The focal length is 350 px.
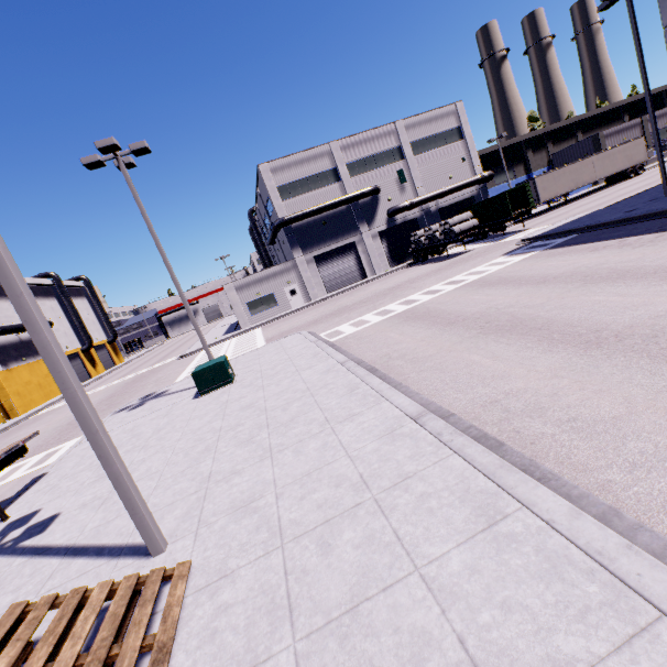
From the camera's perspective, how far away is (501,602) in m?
2.80

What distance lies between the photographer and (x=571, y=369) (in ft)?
20.1

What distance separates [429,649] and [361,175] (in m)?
41.1

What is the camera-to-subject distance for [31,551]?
6.77m

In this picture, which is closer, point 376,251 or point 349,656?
point 349,656

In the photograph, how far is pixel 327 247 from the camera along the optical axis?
38514 mm

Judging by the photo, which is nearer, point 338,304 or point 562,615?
point 562,615

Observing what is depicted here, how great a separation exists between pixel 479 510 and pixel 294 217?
35806 millimetres

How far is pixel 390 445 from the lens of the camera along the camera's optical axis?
5540 millimetres

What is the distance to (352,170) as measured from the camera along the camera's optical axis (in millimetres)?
38386

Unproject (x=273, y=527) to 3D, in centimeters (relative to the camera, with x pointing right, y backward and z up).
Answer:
(-79, -473, -257)

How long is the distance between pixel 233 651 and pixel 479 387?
5.41 metres

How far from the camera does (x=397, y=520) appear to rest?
4.02 meters

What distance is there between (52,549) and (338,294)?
103 ft

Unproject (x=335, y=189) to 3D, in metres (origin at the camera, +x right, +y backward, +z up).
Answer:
(0.21, -38.05, 15.68)

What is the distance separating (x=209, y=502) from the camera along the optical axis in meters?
5.98

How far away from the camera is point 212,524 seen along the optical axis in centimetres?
533

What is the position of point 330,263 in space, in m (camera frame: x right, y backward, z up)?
(-0.28, -39.10, 7.84)

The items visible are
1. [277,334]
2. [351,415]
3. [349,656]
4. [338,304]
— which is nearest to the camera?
[349,656]

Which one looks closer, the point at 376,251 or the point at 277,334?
the point at 277,334

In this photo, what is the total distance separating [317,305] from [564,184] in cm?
2909

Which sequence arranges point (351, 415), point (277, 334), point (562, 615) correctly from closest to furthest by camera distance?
1. point (562, 615)
2. point (351, 415)
3. point (277, 334)

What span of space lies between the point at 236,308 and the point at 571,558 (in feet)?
119
